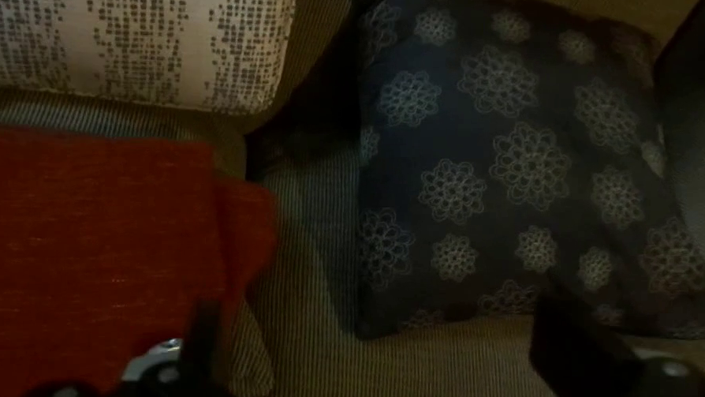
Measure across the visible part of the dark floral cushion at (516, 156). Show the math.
Actual size ≈ 39.6 cm
Endpoints: (360, 156), (664, 157)
Apparent size = √((664 - 360)² + (157 - 156)²) = 304 px
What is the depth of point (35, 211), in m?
0.549
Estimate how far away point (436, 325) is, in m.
0.732
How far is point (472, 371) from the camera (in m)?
0.723
